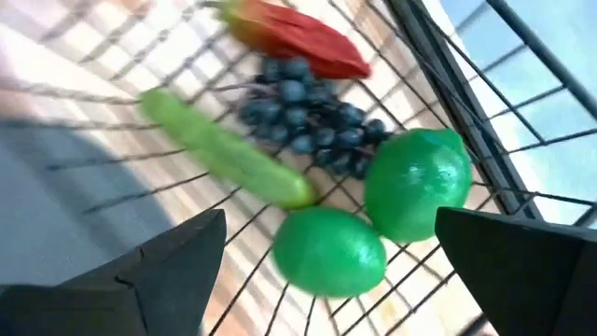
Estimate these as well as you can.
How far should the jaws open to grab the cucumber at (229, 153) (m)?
I'd say 0.036 m.

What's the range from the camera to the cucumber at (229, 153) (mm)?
227 mm from the camera.

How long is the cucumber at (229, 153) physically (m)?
I'd put the cucumber at (229, 153) at 0.160 m.

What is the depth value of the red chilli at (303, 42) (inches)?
The red chilli at (303, 42) sits about 8.8 in away.

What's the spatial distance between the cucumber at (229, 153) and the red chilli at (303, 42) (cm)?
Around 10.0 cm.

